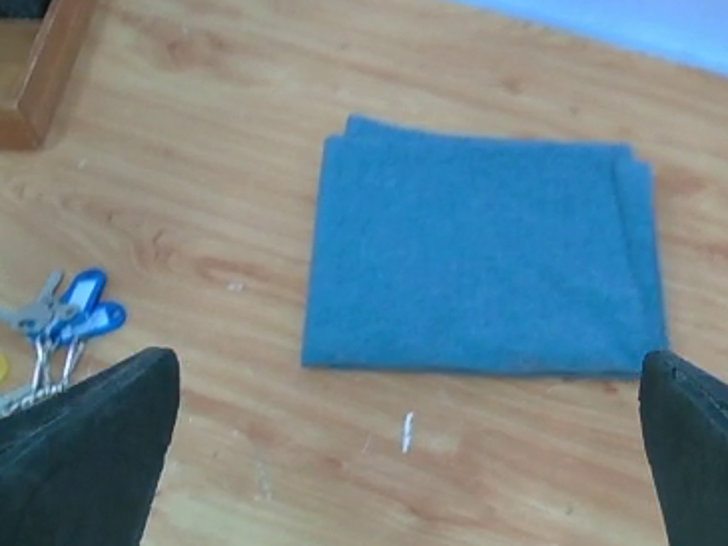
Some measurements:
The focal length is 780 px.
Prompt: What is the depth value of the spot at column 423, row 184 (inches)? Reply in plain English.
Response: Looking through the camera, the spot at column 423, row 184 is about 22.5 inches away.

Prompt: Need to know the nearer one: the spot at column 631, row 407 or the spot at column 152, row 431. Reply in plain English.
Response: Between the spot at column 631, row 407 and the spot at column 152, row 431, the one closer to the camera is the spot at column 152, row 431.

Prompt: Quick one: the spot at column 184, row 240 nearer the lens than the spot at column 184, row 489? Reply YES or NO.
Response: NO

